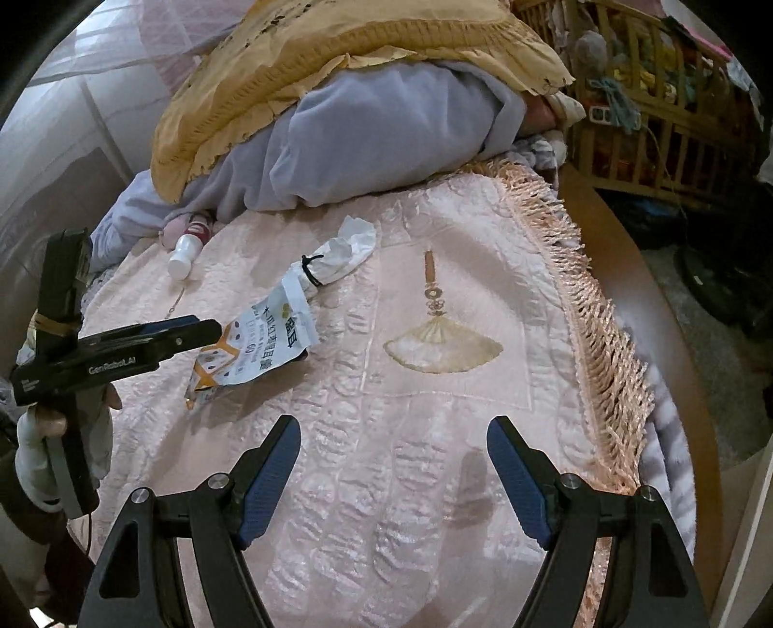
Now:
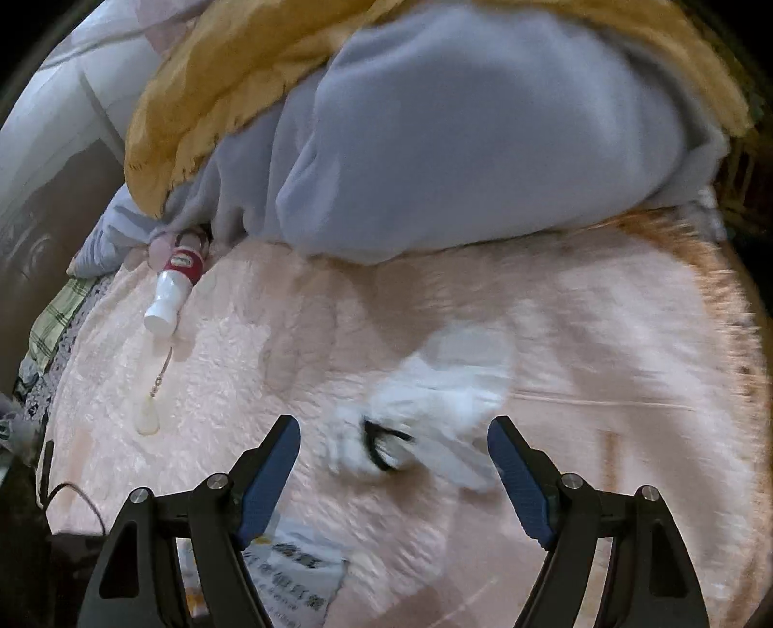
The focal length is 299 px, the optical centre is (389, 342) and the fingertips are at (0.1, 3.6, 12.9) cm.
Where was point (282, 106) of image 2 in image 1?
[272, 127]
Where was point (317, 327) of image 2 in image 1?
[289, 249]
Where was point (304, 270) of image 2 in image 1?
[282, 226]
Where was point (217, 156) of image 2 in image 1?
[231, 156]
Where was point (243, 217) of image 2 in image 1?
[244, 195]
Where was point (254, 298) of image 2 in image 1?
[250, 243]
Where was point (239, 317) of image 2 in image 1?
[239, 255]
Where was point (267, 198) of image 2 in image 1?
[262, 181]
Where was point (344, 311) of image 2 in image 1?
[304, 239]
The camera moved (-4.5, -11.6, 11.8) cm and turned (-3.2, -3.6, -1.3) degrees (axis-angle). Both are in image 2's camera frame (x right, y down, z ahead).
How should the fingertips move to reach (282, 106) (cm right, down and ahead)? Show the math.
Same point in image 1: (272, 127)
Lens distortion: too large to triangulate
Depth ~ 14.5 cm
Right of the camera ~ -7.2 cm
Down from the camera ~ -15.9 cm
Offset = (right, down, depth) - fingertips = (-7.2, -15.9, 14.5) - (0.1, 3.6, 12.9) = (-7.3, -19.5, 1.6) cm
Between the fingers? no
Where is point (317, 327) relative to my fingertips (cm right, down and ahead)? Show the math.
Same point in image 1: (289, 249)
Lens distortion: too large to triangulate
Depth ~ 19.4 cm
Right of the camera = (x - centre x) * depth / focal length = (317 - 389) * 19.4 / 299 = -4.7 cm
Down from the camera = (y - centre y) * depth / focal length = (327 - 342) * 19.4 / 299 = -1.0 cm
Offset = (right, down, depth) - fingertips = (-4.7, -1.0, 19.4) - (0.1, 3.6, 12.9) = (-4.8, -4.6, 6.5) cm
Between the fingers? no
